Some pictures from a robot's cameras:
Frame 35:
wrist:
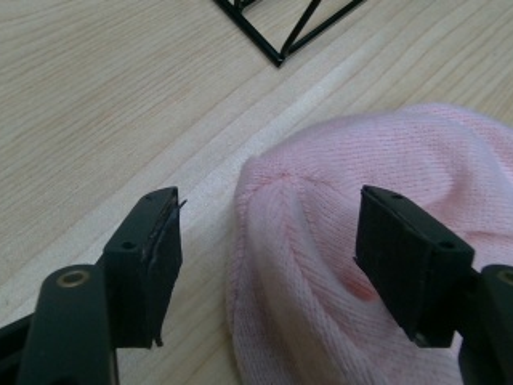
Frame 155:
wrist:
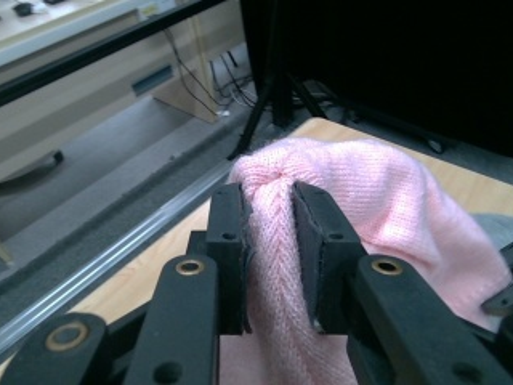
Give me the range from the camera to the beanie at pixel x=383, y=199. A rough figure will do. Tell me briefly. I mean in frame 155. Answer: Roughly 15 cm from the viewpoint.
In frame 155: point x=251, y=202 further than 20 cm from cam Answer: No
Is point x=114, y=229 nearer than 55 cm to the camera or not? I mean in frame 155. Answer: No
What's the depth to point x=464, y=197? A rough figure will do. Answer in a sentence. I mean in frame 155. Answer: I'd estimate 58 cm.
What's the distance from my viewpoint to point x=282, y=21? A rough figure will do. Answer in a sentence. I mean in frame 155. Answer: It's about 138 cm away.
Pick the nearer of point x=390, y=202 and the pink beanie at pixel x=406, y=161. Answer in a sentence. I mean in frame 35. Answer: Point x=390, y=202 is closer.
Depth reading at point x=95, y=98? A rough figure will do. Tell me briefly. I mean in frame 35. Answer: 15 cm, roughly.
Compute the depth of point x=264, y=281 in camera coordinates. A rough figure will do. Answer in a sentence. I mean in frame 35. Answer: It's about 11 cm away.
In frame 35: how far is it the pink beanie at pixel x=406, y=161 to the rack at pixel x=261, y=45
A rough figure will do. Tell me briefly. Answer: Estimated: 8 cm.
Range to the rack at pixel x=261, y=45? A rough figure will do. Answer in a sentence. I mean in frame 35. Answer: The camera is 16 cm from the rack at pixel x=261, y=45.
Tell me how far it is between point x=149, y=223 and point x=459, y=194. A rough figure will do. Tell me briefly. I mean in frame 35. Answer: Straight line: 12 cm.
